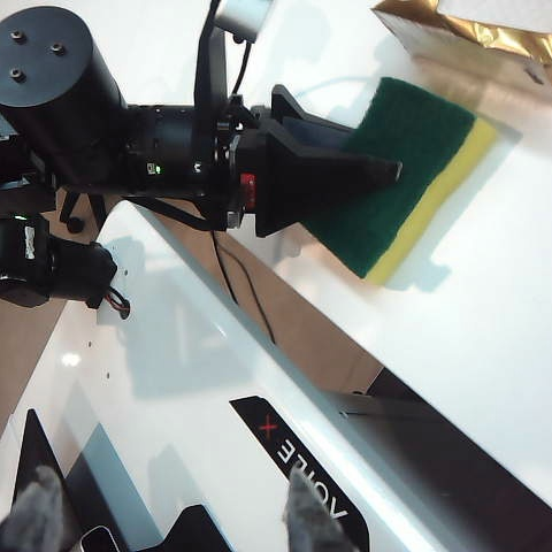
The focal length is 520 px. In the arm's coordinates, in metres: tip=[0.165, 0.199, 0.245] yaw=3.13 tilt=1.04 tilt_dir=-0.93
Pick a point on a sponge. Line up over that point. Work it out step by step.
Sponge: pixel (416, 173)
Spot straight below the gripper: (550, 427)
Error right in the image ≈ -0.044 m
Error up in the image ≈ 0.130 m
Image right, in the arm's axes = (cos(yaw), sin(yaw)) = (cos(3.13), sin(3.13)) = (-1.000, 0.012)
Image up, in the arm's axes = (-sin(yaw), cos(yaw)) = (-0.012, -1.000)
Move = error right * image right + error up * image up = -0.044 * (-1.000, 0.012) + 0.130 * (-0.012, -1.000) = (0.042, -0.131) m
Target = tip + move = (0.165, 0.199) + (0.042, -0.131) = (0.207, 0.068) m
Distance to move = sqrt(0.042^2 + (-0.131)^2) = 0.138 m
Lined up to begin with (within 0.02 m)? 0.138 >= 0.02, so no
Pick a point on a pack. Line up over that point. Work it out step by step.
Pack: pixel (473, 33)
Spot straight below the gripper: (550, 427)
Error right in the image ≈ 0.002 m
Error up in the image ≈ 0.174 m
Image right, in the arm's axes = (cos(yaw), sin(yaw)) = (cos(3.13), sin(3.13)) = (-1.000, 0.012)
Image up, in the arm's axes = (-sin(yaw), cos(yaw)) = (-0.012, -1.000)
Move = error right * image right + error up * image up = 0.002 * (-1.000, 0.012) + 0.174 * (-0.012, -1.000) = (-0.004, -0.174) m
Target = tip + move = (0.165, 0.199) + (-0.004, -0.174) = (0.161, 0.025) m
Distance to move = sqrt((-0.004)^2 + (-0.174)^2) = 0.174 m
Lined up to begin with (within 0.02 m)? 0.174 >= 0.02, so no
